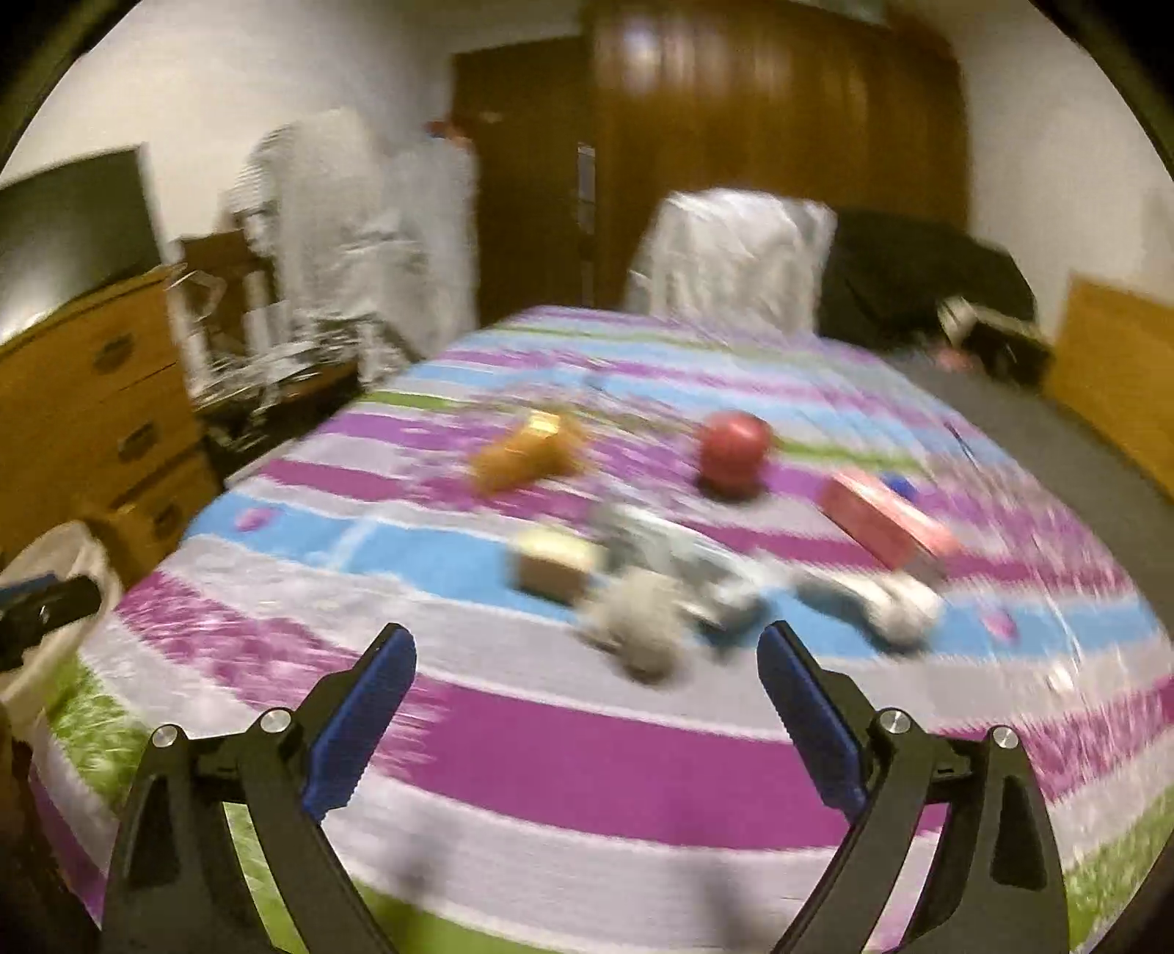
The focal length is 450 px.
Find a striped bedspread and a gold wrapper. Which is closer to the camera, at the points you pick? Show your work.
Striped bedspread: pixel (588, 742), depth ≈ 17.9 cm
Gold wrapper: pixel (529, 452), depth ≈ 36.5 cm
Comparison: 17.9 < 36.5
Answer: striped bedspread
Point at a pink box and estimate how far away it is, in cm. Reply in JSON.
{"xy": [881, 525], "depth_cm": 30.5}
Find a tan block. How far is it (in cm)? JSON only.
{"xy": [555, 562], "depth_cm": 25.2}
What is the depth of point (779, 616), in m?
0.25
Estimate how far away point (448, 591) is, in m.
0.26
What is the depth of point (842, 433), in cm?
51.9
